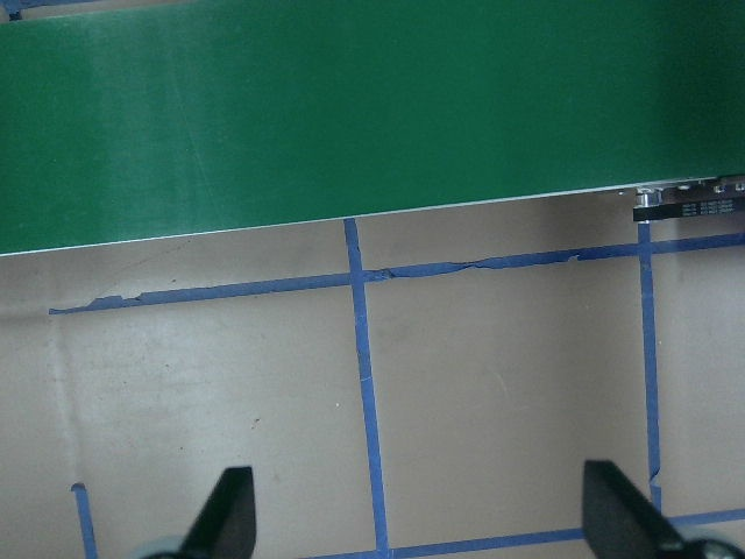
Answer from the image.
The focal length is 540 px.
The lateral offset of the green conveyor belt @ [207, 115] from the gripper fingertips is 12.3 centimetres to the left.
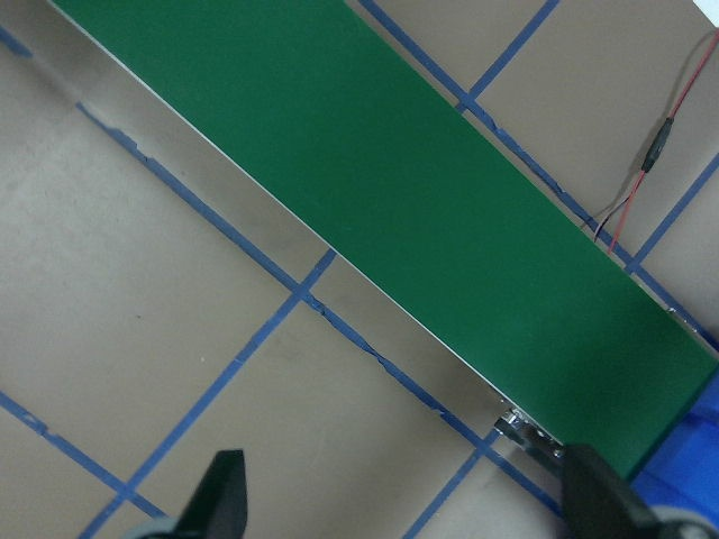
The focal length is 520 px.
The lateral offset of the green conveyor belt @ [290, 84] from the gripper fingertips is 6.8 centimetres to the left.
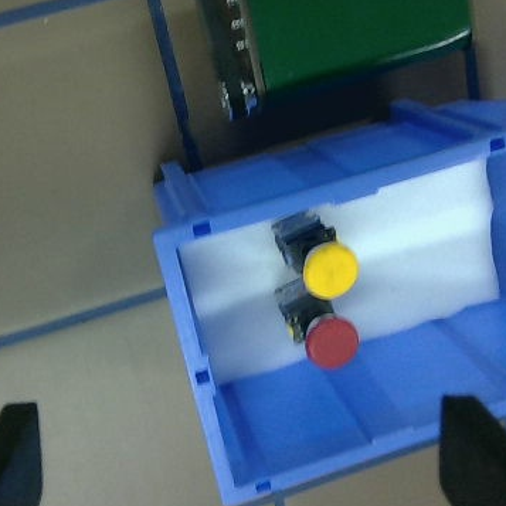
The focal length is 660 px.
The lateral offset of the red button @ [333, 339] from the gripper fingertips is 9.6 centimetres to the right.
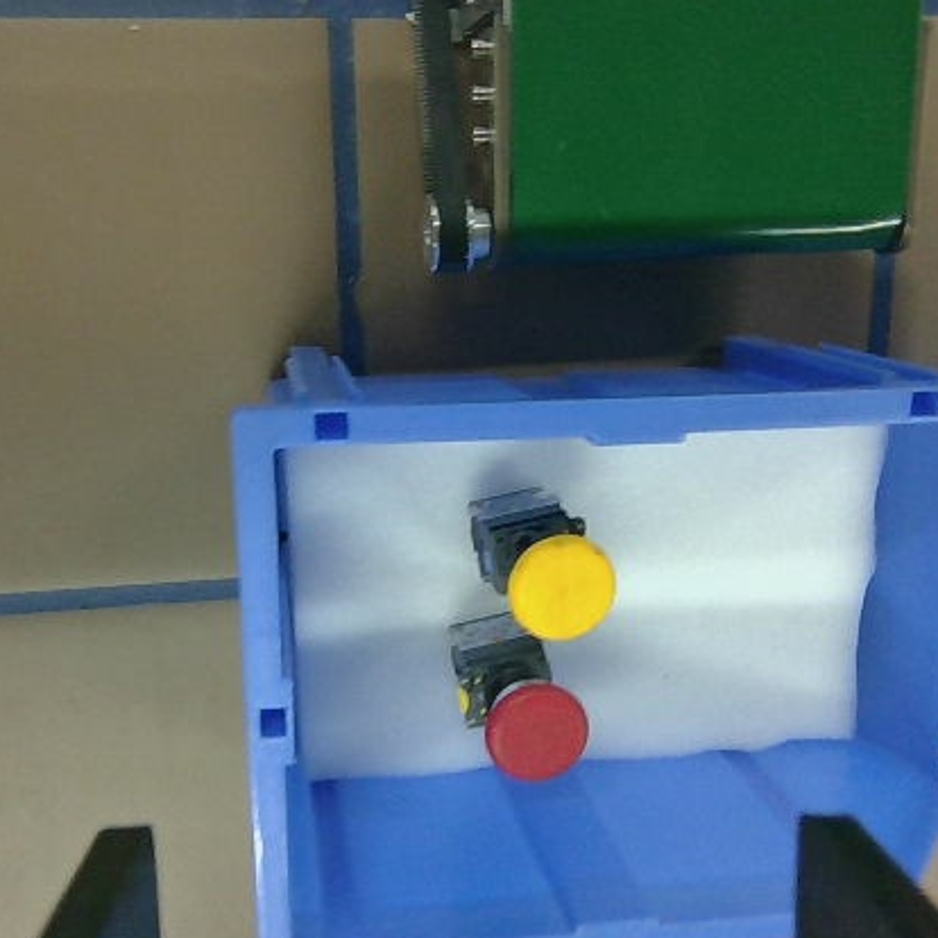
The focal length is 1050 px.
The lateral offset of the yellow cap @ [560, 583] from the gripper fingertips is 4.9 centimetres to the right.
